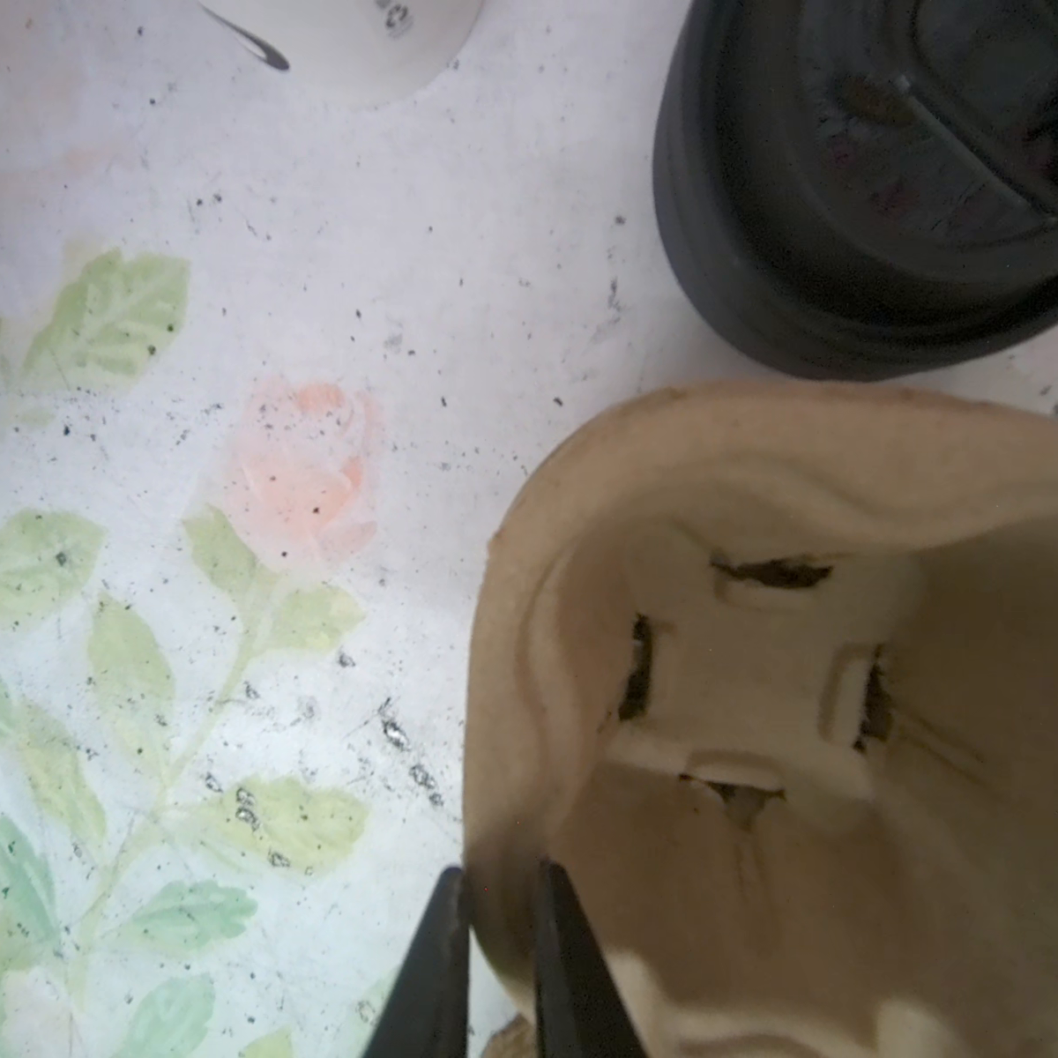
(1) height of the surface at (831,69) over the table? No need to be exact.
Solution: Its height is 42 millimeters.
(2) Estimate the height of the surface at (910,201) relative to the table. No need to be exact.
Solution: It's 43 millimeters up.
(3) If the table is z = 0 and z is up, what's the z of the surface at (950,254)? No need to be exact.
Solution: It's 43 millimeters up.
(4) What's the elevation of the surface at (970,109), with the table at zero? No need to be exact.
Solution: It's 41 millimeters up.
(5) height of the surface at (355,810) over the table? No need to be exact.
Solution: It's 0 millimeters up.
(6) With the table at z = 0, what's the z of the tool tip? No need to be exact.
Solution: The drop is 64 millimeters.
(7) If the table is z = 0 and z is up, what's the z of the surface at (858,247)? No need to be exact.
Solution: It's 42 millimeters up.
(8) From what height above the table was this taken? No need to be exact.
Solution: The camera is at 148 millimeters.
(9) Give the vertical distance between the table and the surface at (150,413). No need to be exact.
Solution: It's 0 millimeters up.
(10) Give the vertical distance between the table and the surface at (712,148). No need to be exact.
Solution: Its height is 31 millimeters.
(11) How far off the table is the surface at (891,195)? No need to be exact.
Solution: It's 43 millimeters up.
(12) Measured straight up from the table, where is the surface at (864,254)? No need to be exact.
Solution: It's 42 millimeters up.
